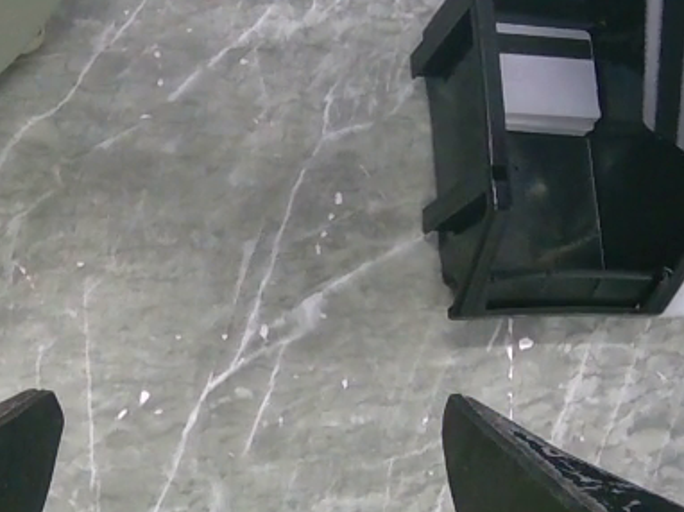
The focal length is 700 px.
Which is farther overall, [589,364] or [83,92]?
[589,364]

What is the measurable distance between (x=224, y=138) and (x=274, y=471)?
17.3 centimetres

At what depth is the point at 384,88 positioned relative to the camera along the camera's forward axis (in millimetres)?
405

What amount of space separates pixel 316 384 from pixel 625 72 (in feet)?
0.807

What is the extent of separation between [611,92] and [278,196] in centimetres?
20.2

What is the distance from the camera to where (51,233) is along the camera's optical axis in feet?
1.091

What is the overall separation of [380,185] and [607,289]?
128mm

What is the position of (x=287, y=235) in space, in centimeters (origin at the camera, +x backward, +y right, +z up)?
(-36.7, -2.9, 1.0)

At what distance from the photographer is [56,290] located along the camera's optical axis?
1.071 ft

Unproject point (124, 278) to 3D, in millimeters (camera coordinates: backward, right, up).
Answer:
(-337, -107, -11)

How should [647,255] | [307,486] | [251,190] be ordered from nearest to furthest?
[307,486] < [251,190] < [647,255]

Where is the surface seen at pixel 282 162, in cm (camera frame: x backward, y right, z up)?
(-37.6, -3.2, 4.9)

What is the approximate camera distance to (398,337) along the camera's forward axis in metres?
0.370

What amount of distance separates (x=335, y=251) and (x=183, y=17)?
0.150m

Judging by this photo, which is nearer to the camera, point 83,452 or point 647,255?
point 83,452

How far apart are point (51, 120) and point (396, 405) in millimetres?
227

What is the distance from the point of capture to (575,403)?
15.36 inches

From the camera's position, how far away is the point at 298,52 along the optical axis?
395mm

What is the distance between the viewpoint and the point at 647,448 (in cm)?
39.6

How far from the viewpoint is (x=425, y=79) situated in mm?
412

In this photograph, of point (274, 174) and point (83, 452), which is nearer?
point (83, 452)

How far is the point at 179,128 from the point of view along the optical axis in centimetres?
36.4

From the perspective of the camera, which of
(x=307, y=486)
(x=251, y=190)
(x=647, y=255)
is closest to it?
(x=307, y=486)
